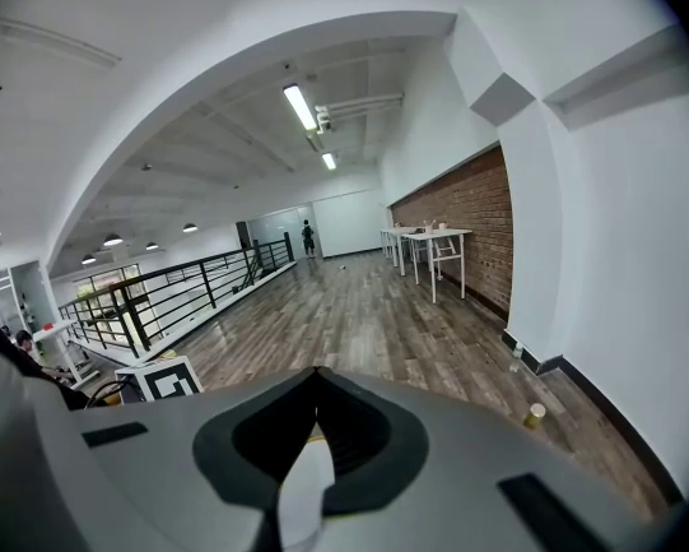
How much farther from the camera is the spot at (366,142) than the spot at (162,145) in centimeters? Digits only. 205
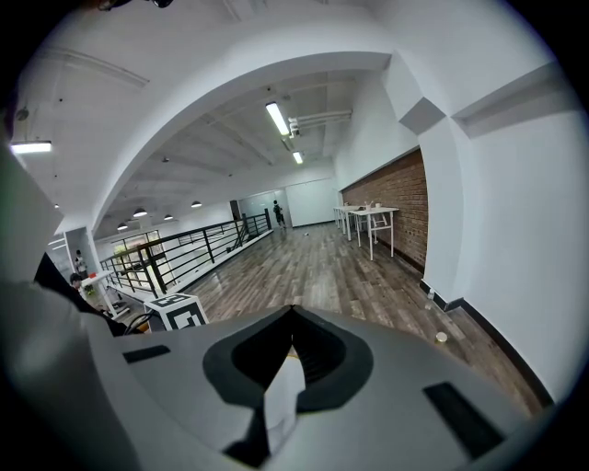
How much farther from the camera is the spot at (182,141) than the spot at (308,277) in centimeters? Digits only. 52
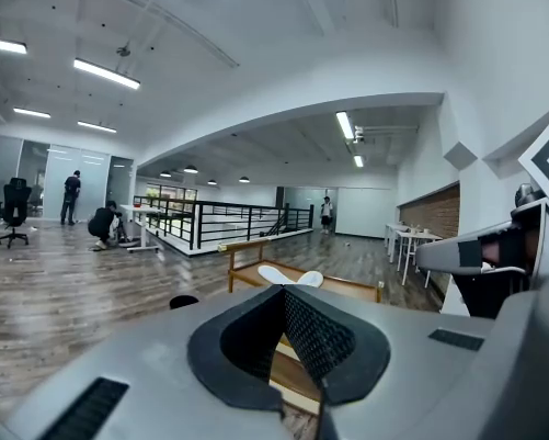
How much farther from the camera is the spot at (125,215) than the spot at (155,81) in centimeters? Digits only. 211
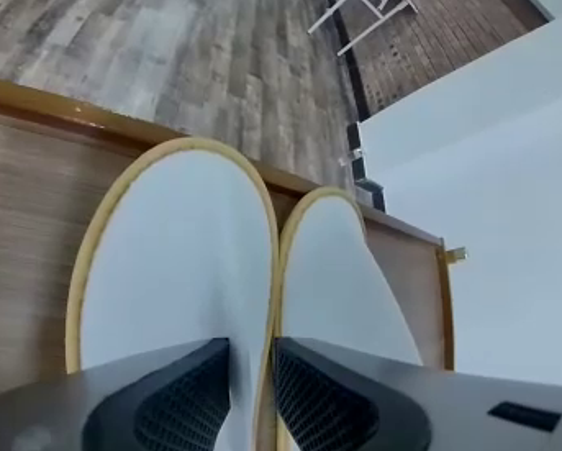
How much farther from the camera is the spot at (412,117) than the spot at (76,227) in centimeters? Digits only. 117
